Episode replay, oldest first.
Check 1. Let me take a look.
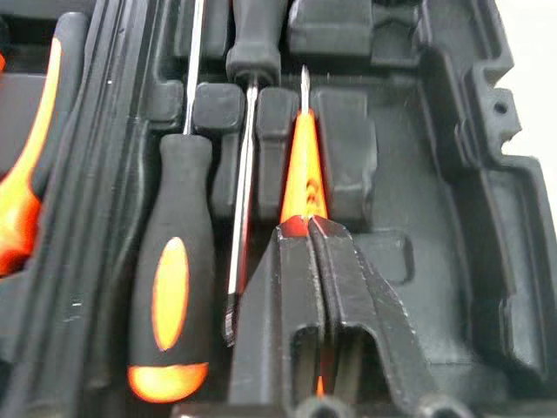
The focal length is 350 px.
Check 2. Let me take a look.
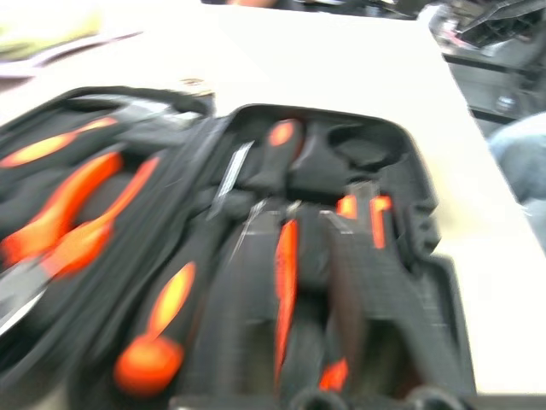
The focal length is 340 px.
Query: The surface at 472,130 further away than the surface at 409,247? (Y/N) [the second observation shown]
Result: Y.
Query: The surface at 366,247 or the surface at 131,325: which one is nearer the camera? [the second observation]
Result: The nearer to the camera, of the surface at 366,247 and the surface at 131,325, is the surface at 366,247.
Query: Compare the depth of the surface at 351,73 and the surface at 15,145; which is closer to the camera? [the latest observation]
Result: Between the surface at 15,145 and the surface at 351,73, the nearer to the camera turns out to be the surface at 15,145.
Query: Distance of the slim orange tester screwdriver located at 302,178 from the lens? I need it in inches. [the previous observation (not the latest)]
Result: By my estimate, the slim orange tester screwdriver located at 302,178 is 4.8in from the camera.
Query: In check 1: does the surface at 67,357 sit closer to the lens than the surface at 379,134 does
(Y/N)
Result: Y.
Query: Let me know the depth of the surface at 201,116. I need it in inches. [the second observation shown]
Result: From where the picture was taken, the surface at 201,116 is about 10.3in away.
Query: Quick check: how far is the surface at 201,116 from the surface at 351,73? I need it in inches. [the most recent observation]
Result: The distance separating the surface at 201,116 and the surface at 351,73 is roughly 8.8in.
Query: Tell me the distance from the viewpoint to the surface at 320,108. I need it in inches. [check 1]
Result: The surface at 320,108 lies at roughly 4.9in from the camera.
